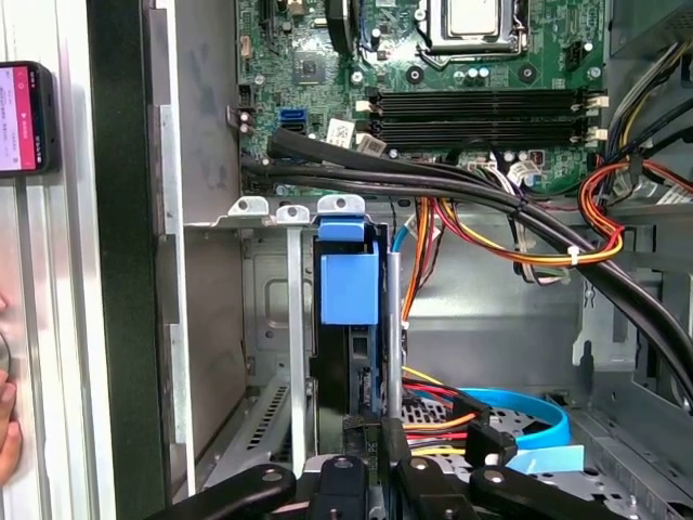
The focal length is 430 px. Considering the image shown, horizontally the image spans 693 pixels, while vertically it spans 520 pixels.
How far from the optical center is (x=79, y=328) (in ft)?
1.092

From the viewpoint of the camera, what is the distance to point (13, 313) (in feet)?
1.097

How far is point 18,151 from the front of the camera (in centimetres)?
30.9

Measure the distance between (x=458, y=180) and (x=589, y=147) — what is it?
12.4cm

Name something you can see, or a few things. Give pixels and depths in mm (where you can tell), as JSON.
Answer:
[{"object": "phone", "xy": [24, 118], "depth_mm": 307}, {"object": "blue cable", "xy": [556, 429]}]

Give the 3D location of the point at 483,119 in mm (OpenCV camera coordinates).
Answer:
(92, -98, 287)

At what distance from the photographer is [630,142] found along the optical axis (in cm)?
27.6

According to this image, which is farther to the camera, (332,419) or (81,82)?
(81,82)

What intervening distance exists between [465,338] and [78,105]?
13.34 inches

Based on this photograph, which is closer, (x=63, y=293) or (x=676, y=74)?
(x=676, y=74)

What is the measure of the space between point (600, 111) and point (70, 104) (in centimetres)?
37.5

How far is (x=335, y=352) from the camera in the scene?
165mm

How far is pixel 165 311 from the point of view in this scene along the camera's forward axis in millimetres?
152

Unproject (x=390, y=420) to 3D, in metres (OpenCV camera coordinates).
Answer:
(0.015, 0.052, 0.143)

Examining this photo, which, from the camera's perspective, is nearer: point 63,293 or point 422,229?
point 422,229

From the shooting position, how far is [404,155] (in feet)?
0.958

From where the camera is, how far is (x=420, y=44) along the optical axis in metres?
0.288

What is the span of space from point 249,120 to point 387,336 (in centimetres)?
19.2
